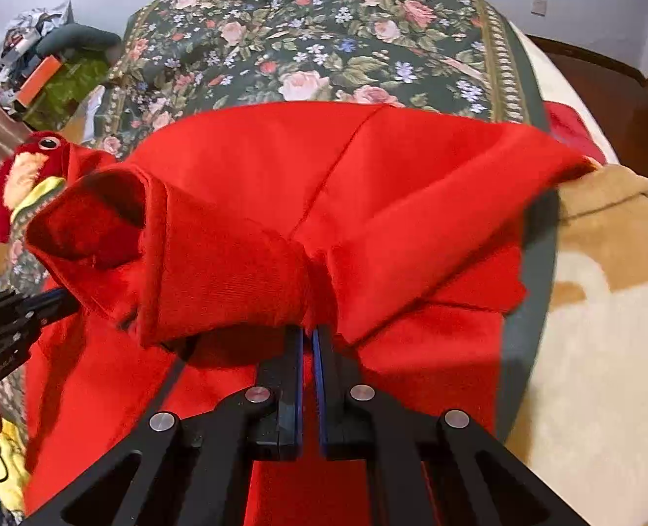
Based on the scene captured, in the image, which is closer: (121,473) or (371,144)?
(121,473)

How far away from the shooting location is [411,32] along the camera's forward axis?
0.297 m

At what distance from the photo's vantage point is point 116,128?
43.1cm

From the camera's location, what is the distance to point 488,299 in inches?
5.52

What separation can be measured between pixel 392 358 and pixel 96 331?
0.699 feet

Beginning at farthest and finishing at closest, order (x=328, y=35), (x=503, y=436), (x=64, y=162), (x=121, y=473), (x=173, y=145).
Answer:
1. (x=64, y=162)
2. (x=328, y=35)
3. (x=173, y=145)
4. (x=503, y=436)
5. (x=121, y=473)

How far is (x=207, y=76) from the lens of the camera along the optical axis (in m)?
0.290

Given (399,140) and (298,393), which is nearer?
(298,393)

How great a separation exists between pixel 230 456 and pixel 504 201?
145 millimetres

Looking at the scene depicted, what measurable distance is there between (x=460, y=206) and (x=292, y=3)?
43.5cm

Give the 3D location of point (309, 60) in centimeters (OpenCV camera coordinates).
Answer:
(-1.0, -18.8, 23.5)

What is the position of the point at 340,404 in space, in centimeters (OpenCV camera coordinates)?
(0.5, 3.9, 7.7)

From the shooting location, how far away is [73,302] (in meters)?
0.178

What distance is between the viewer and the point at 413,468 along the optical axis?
0.168 ft

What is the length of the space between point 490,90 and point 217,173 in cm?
26.0

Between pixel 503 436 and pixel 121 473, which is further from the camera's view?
pixel 503 436

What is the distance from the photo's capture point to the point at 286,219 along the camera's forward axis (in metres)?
0.172

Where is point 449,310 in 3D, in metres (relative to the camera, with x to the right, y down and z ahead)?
(0.064, 0.024, 0.144)

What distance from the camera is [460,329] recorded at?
0.139 meters

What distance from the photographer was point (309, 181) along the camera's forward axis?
6.78 inches

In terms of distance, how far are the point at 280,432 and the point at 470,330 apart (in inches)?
4.36

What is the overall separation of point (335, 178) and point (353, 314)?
0.263 ft

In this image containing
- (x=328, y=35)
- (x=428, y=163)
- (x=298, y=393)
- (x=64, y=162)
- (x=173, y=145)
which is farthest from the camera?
(x=64, y=162)
